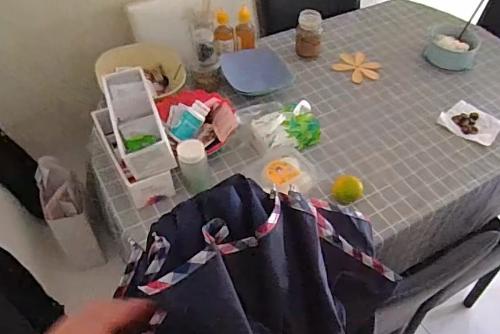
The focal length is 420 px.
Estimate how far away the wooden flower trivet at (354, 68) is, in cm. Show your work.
Edges: (340, 54), (378, 79)
Physical size: about 13.8 cm
Apparent size = sqrt((378 - 340)^2 + (79 - 54)^2) = 45 px
Distance = focal length * physical size / apparent size = 420 * 13.8 / 45 = 128.8 cm
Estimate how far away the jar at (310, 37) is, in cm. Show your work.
Edges: (310, 9), (307, 59)
Physical size: about 15.0 cm
Apparent size = sqrt((310 - 307)^2 + (59 - 9)^2) = 50 px
Distance = focal length * physical size / apparent size = 420 * 15.0 / 50 = 126.0 cm
